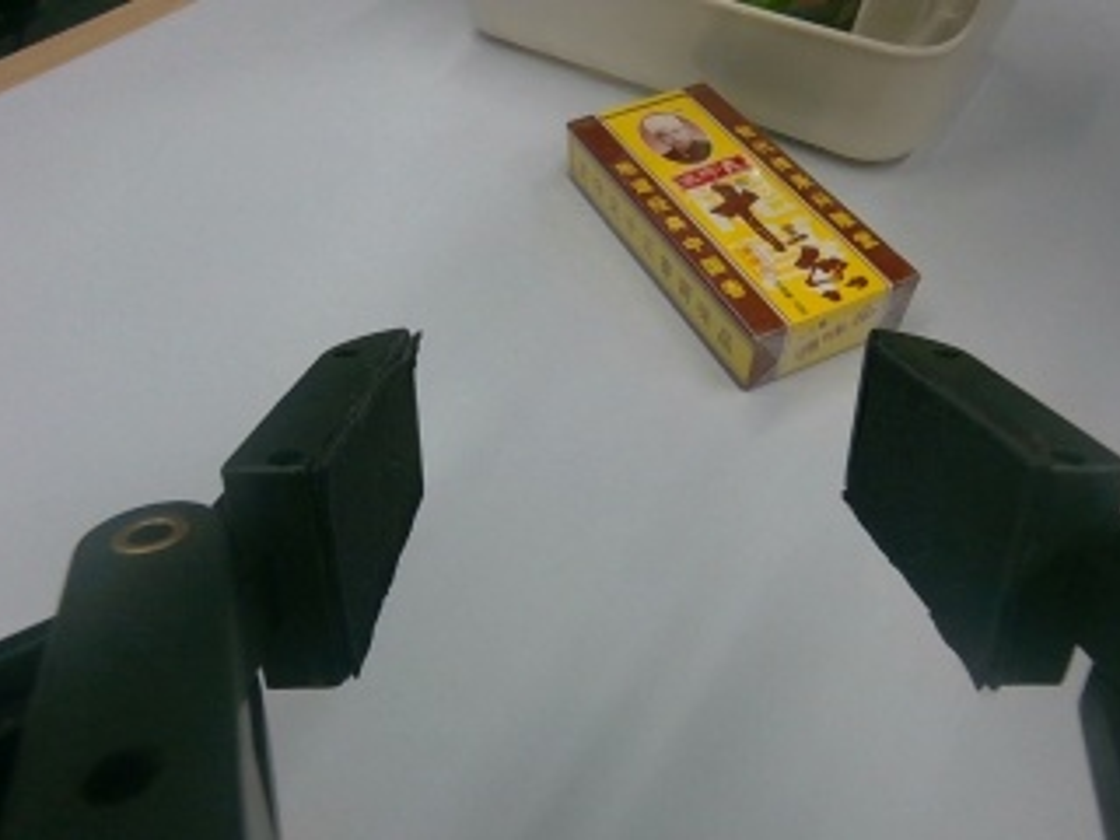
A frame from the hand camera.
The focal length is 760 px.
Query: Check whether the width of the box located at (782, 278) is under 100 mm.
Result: yes
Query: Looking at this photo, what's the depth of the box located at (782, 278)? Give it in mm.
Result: 222
